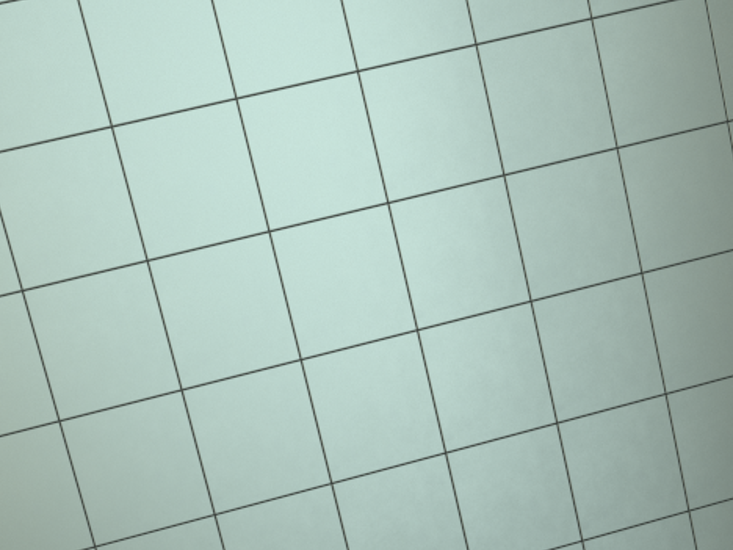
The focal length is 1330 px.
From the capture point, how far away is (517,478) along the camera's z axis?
3.71 m

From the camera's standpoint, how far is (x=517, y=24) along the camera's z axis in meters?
3.95

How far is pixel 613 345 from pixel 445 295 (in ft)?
1.60

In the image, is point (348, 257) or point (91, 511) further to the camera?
point (348, 257)

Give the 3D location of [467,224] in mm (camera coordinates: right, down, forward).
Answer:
(261, -115, 3811)

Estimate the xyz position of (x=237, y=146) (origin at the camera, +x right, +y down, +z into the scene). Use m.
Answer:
(-0.33, -0.30, 3.69)

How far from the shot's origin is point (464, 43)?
12.8ft

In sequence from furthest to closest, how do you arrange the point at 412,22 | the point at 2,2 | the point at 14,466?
the point at 412,22 > the point at 2,2 > the point at 14,466

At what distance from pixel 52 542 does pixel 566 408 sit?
1428 millimetres

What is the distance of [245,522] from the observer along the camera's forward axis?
3492 millimetres

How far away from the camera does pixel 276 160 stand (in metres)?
3.71

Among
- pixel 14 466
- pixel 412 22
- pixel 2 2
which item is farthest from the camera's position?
pixel 412 22

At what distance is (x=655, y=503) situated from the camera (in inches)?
149

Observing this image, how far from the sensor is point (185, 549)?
3436mm

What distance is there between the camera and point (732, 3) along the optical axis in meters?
4.12

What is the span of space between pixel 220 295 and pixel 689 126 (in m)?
1.35

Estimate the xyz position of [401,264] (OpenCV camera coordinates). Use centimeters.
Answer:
(9, -2, 374)

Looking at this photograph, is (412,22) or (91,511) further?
(412,22)

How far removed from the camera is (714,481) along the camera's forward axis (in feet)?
12.6

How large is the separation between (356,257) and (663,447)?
987 mm

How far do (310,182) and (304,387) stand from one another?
51 cm

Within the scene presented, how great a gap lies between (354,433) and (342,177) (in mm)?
634

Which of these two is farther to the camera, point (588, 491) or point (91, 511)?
point (588, 491)
